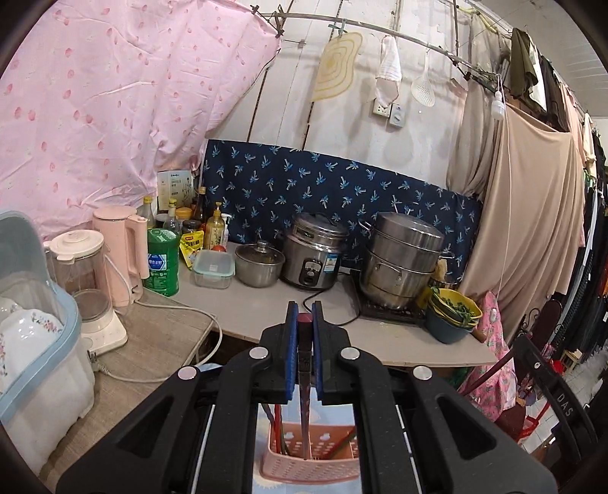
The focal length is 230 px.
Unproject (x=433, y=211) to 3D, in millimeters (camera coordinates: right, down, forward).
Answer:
(649, -177, 1042)

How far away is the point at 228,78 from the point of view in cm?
80.7

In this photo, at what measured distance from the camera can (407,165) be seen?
1094mm

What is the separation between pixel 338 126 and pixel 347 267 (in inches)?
28.03

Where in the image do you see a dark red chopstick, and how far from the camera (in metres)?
(304, 380), 0.108 metres

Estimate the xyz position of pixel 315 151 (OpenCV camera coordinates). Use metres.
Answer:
(0.053, -0.472, 1.094)

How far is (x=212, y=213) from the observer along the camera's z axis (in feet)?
3.304

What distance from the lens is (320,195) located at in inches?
41.36

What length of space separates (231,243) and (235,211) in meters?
0.169

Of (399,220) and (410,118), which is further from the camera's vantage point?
(410,118)

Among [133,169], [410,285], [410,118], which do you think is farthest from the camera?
[410,118]

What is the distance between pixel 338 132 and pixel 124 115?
94.7 centimetres

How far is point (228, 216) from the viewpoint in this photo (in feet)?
3.515

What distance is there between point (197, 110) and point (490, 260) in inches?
60.32

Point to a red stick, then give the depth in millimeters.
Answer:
(277, 429), 251 millimeters

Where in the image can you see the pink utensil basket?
(311, 464)

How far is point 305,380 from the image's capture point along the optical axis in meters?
0.108

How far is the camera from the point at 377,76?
77.1cm

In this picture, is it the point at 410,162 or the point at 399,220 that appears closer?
the point at 399,220

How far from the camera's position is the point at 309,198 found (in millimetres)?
1058
